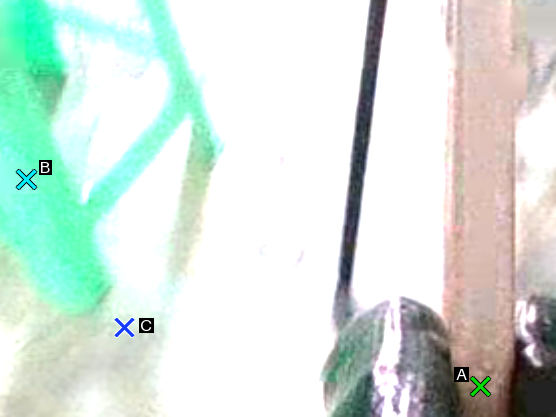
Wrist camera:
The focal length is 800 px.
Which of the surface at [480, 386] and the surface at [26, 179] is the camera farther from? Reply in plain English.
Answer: It would be the surface at [26, 179].
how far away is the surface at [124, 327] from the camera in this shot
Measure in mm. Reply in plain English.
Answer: I'd estimate 881 mm.
